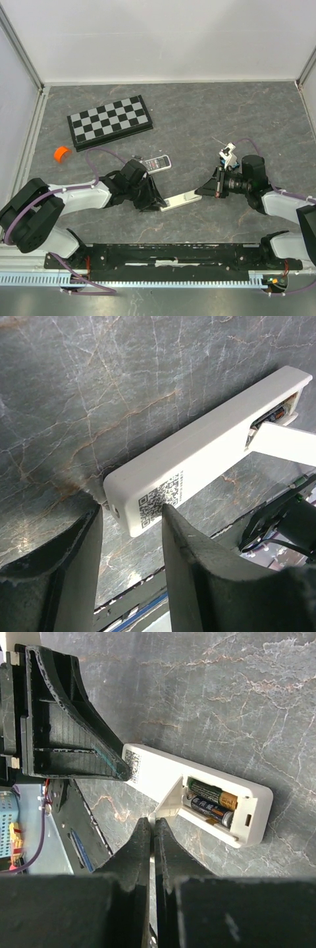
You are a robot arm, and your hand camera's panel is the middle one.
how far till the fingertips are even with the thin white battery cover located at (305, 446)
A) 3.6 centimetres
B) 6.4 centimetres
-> A)
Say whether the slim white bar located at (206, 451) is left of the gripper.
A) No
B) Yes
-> A)
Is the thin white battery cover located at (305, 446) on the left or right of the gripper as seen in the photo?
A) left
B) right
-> B)
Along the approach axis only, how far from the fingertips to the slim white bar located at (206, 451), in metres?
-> 0.020 metres
